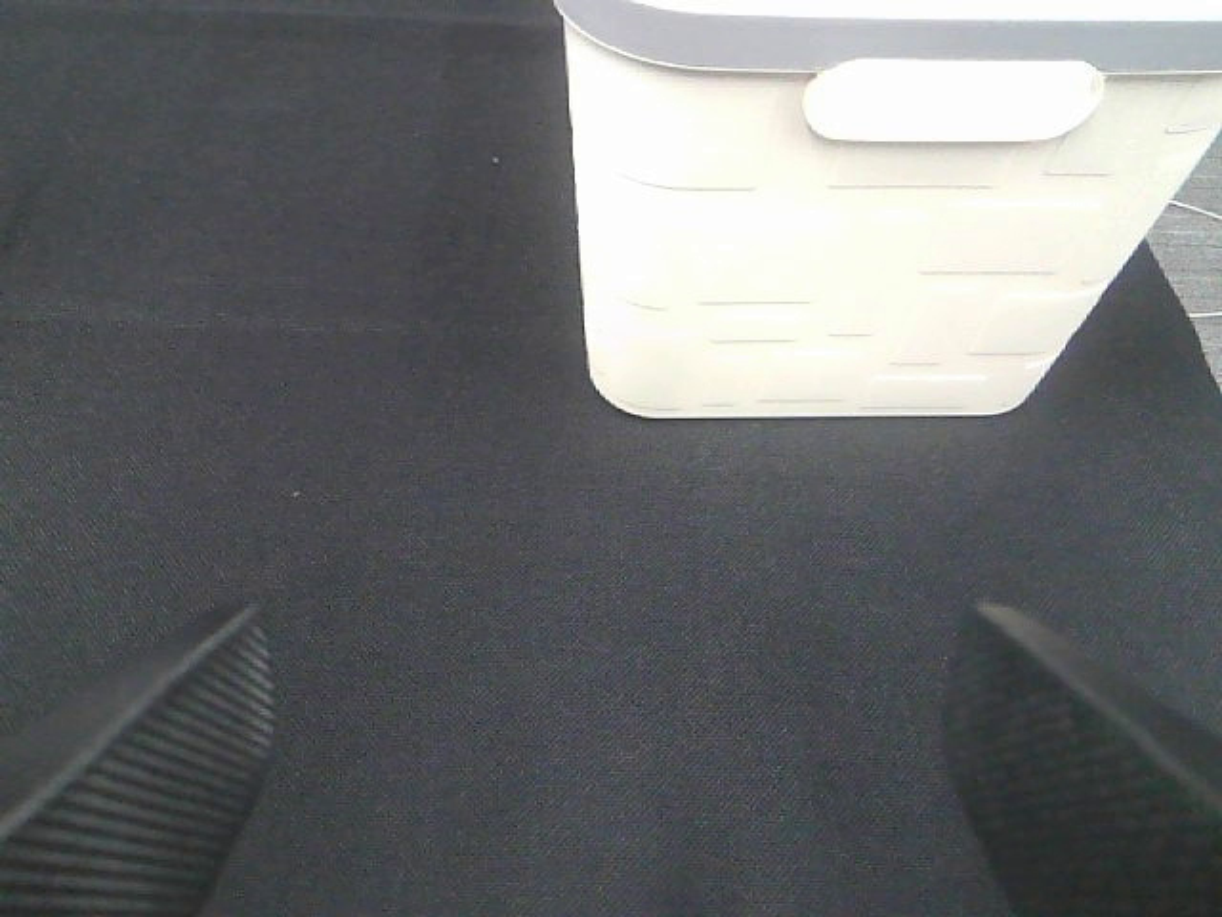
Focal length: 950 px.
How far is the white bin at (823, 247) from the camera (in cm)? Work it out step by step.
True span ≈ 21.5 cm
Opposite edges: (577, 209), (1163, 209)
Span in pixels = 1163 - 577 = 586 px
Distance = focal length * true span / span in pixels = 950 * 21.5 / 586 = 34.9 cm
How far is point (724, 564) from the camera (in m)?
0.41
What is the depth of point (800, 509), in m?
0.43
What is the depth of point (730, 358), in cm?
41.5
